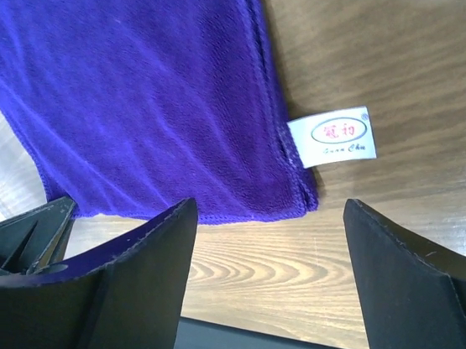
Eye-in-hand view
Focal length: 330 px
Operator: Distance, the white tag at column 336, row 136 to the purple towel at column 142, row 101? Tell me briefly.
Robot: Approximately 0.132 m.
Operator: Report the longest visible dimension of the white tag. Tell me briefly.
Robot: That's around 0.040 m.
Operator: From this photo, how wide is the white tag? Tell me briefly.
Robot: Around 0.025 m across.
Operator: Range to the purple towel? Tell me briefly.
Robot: Approximately 0.214 m.
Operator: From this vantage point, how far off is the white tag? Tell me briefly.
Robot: The white tag sits about 0.161 m away.
